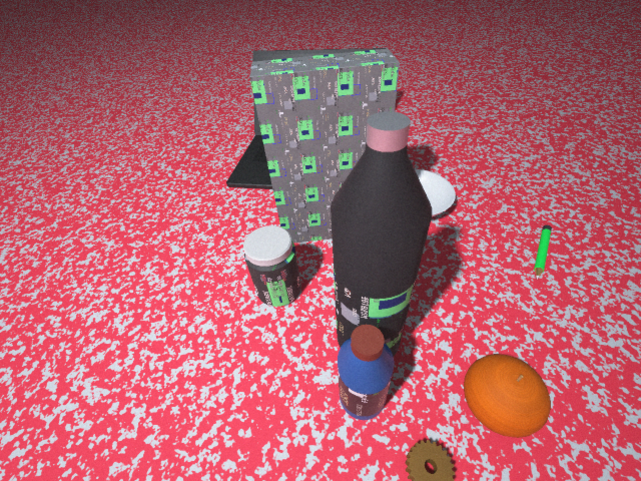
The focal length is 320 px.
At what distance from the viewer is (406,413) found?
0.374 m

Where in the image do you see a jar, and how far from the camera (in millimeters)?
(272, 265), 418 millimeters

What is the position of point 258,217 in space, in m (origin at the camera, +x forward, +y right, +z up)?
(0.636, -0.123, 0.045)

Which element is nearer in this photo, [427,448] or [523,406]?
[523,406]

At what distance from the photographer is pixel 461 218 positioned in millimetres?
599

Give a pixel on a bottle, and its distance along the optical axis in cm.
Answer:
(365, 373), 29.5 cm

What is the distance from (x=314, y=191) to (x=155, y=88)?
104.0 centimetres

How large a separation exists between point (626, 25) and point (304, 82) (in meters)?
1.833

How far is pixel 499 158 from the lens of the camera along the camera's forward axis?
730mm

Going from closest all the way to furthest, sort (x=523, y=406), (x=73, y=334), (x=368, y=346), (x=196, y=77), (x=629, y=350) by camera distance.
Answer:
(x=368, y=346) < (x=523, y=406) < (x=629, y=350) < (x=73, y=334) < (x=196, y=77)

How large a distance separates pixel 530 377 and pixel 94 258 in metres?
0.690

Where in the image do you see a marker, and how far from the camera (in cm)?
(542, 251), 51.6 cm

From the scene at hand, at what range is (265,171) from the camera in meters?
0.729

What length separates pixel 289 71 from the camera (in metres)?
0.378

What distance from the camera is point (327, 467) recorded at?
1.122 feet

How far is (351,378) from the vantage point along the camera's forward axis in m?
0.303

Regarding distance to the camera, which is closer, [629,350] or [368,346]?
[368,346]

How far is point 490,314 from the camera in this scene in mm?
457

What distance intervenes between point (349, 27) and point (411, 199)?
176.8 centimetres

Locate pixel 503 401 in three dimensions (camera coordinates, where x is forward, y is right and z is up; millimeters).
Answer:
(314, 181, -159)
